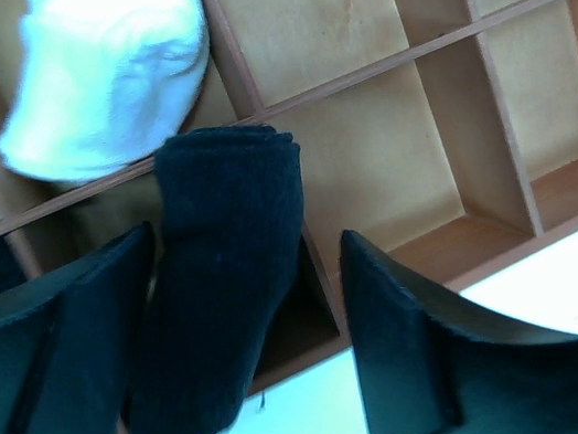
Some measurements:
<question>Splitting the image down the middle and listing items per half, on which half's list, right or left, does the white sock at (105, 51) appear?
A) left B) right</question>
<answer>A)</answer>
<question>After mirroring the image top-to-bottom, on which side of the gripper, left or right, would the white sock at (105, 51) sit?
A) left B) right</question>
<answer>A)</answer>
